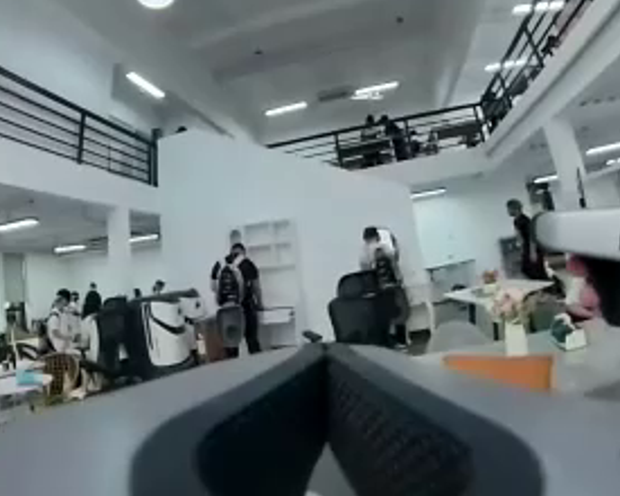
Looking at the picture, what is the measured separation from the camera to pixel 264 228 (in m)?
4.82

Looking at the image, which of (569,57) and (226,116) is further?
(226,116)

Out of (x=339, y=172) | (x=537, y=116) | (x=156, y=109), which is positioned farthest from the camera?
(x=156, y=109)

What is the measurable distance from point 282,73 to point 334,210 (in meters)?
5.02

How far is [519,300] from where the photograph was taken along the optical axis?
3.470ft

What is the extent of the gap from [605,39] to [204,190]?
5328 millimetres

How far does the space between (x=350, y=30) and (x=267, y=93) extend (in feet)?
10.03

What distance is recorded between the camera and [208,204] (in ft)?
16.73

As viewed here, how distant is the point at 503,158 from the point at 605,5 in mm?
3567

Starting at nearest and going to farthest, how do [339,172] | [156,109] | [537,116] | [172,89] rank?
1. [537,116]
2. [339,172]
3. [172,89]
4. [156,109]

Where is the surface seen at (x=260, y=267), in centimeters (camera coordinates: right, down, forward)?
(-69.1, 27.5, 479.4)

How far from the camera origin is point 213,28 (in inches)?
230.91

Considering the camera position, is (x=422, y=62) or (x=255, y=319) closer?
(x=255, y=319)

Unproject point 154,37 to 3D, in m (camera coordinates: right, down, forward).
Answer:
(-3.015, -3.840, 5.320)

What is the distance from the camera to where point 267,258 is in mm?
4785

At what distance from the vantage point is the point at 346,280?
227.7cm

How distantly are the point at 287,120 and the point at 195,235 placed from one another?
5.87 m

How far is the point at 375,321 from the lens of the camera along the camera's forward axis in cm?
228.9

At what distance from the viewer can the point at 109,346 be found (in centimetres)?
336.1

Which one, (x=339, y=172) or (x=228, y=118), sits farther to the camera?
(x=228, y=118)

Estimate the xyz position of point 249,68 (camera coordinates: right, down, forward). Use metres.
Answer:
(-1.537, -4.298, 7.437)

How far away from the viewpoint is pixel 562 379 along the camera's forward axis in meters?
0.95

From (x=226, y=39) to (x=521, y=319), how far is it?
24.433 feet
